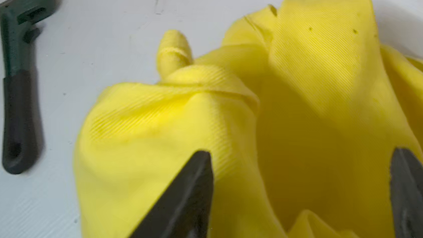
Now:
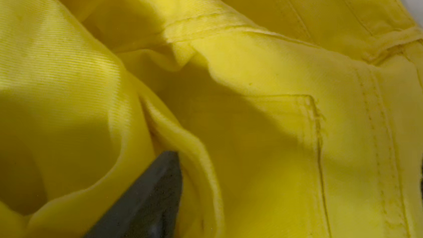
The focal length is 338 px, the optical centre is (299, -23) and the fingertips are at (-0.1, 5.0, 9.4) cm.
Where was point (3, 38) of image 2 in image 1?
[359, 73]
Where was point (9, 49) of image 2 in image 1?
[359, 84]
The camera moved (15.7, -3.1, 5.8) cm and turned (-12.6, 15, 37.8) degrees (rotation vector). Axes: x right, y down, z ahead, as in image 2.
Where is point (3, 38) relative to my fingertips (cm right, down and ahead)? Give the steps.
Match in image 1: (359, 73)
Lens distortion: small
With the camera's turn undone = (359, 73) rotated by (12.6, -15, -37.8) degrees = (296, -26)
Parallax in x = 296 - 3 = 293 px
Pixels from centre = 296 - 299 = -3 px
Depth = (focal length * move right - pixels from centre * move ahead) / parallax = (338 * 15.7 - (-3) * 5.8) / 293 = (5306.6 - (-17.4)) / 293 = 5324 / 293 = 18.2 cm
Right of the camera: about -16.0 cm
Down from the camera: about 3.1 cm
From the fingertips = (right, down, depth) - fingertips = (-16.0, 3.1, 18.2) - (-0.1, 5.0, 9.4) = (-15.9, -1.9, 8.8) cm
If I closed now, would that point be between the fingertips? no
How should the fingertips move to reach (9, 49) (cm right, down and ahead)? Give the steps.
Match in image 1: (359, 84)
Lens distortion: small
With the camera's turn undone = (359, 84) rotated by (12.6, -15, -37.8) degrees = (302, -18)
Parallax in x = 302 - 9 = 293 px
Pixels from centre = 302 - 299 = 3 px
Depth = (focal length * move right - pixels from centre * move ahead) / parallax = (338 * 15.7 - 3 * 5.8) / 293 = (5306.6 - 17.4) / 293 = 5289.2 / 293 = 18.1 cm
Right of the camera: about -15.6 cm
Down from the camera: about 3.7 cm
From the fingertips = (right, down, depth) - fingertips = (-15.6, 3.7, 18.1) - (-0.1, 5.0, 9.4) = (-15.5, -1.3, 8.7) cm
If I closed now, would that point be between the fingertips? no
